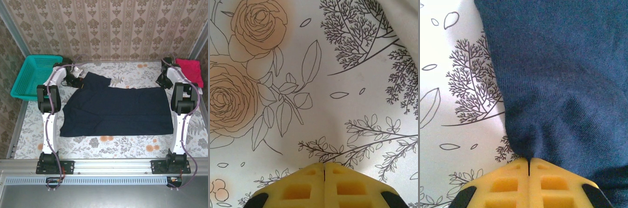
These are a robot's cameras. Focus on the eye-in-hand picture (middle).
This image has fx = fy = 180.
What's the straight distance from the spot at pixel (x=261, y=180) over to the spot at pixel (x=279, y=94)?
A. 2 cm B. 5 cm
Answer: B. 5 cm
distance from camera to the spot at pixel (x=301, y=38)?
A. 36 cm B. 73 cm C. 17 cm D. 9 cm
Answer: D. 9 cm
Give me the depth of the spot at pixel (x=224, y=182).
A. 6 cm B. 3 cm C. 2 cm D. 10 cm
Answer: D. 10 cm
What's the camera depth reading for the spot at pixel (x=238, y=179)?
A. 18 cm B. 10 cm C. 31 cm D. 6 cm
Answer: B. 10 cm
Distance from camera to the spot at pixel (x=261, y=180): does it exceed 16 cm?
A. Yes B. No
Answer: B. No
Let me know the depth of the spot at pixel (x=258, y=132).
A. 9 cm B. 17 cm
Answer: A. 9 cm
Now find how far the spot at pixel (x=313, y=85) is from the spot at pixel (x=258, y=132).
A. 2 cm B. 4 cm C. 7 cm
Answer: B. 4 cm
